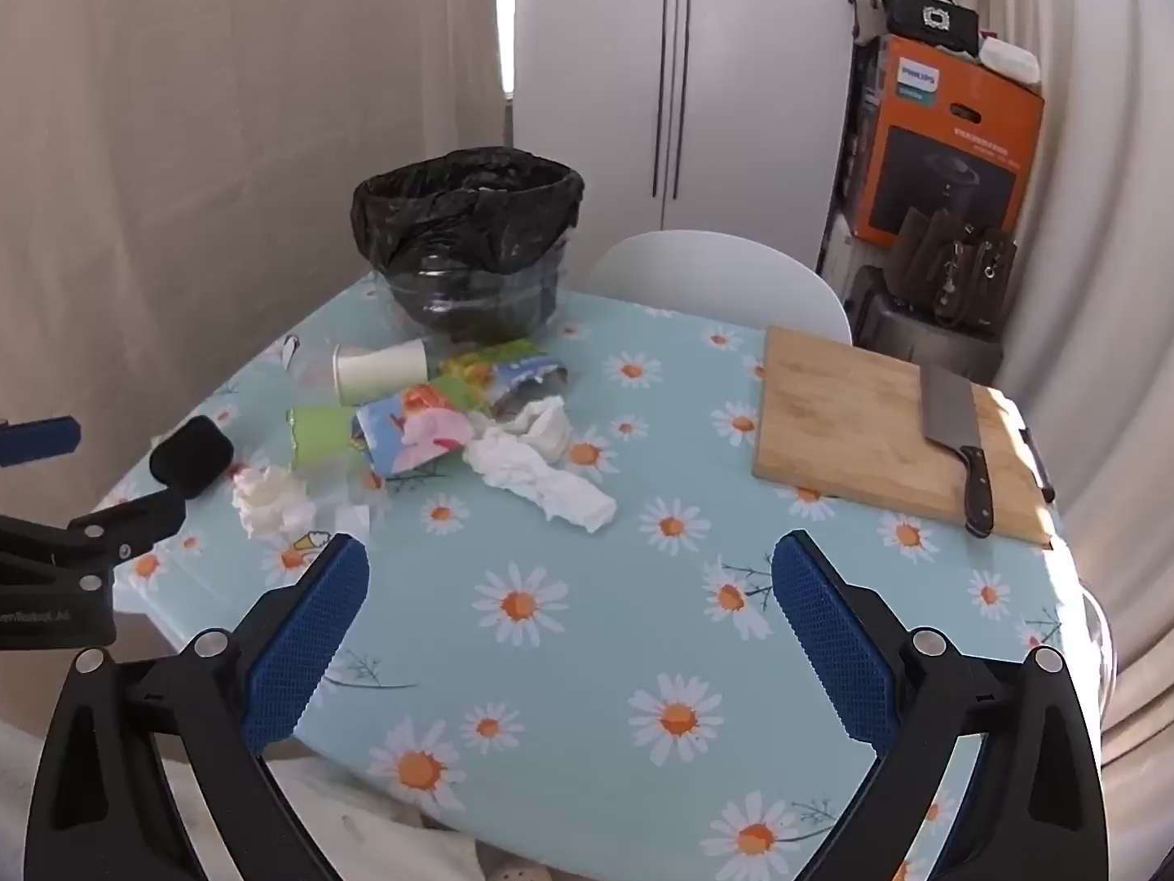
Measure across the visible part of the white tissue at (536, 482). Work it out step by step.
Actual size ≈ 12.4 cm
Endpoints: (471, 441), (604, 524)
Size in the image = √((604 - 471)² + (524 - 441)²) = 157 px
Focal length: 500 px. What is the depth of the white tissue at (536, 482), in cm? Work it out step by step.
Distance from the camera = focal length · actual size / size in the image = 500 · 12.4 / 157 = 39.5 cm
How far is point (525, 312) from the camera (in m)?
0.516
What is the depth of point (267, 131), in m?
0.652
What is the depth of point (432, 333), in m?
0.517
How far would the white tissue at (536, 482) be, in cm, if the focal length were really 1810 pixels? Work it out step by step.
Distance from the camera = focal length · actual size / size in the image = 1810 · 12.4 / 157 = 143.0 cm
